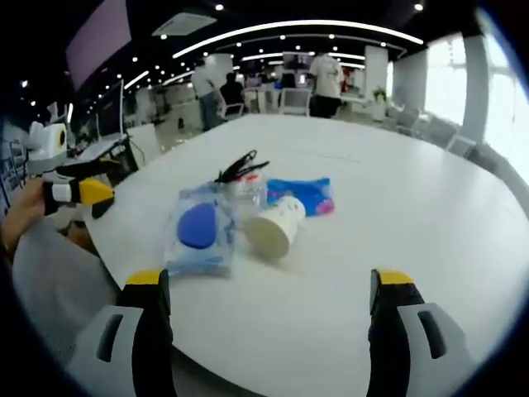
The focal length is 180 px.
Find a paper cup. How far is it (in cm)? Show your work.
Pixel: (270, 231)
Opposite edges: (267, 209), (290, 246)
Size in pixels = sqrt((290 - 267)^2 + (246 - 209)^2) = 44 px
Actual size ≈ 5.5 cm
Distance = focal length * actual size / size in pixels = 180 * 5.5 / 44 = 22.5 cm
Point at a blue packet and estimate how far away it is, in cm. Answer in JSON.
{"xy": [201, 225], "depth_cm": 28.9}
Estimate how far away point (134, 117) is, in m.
3.727
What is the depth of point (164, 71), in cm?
375.4
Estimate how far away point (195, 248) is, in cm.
25.1
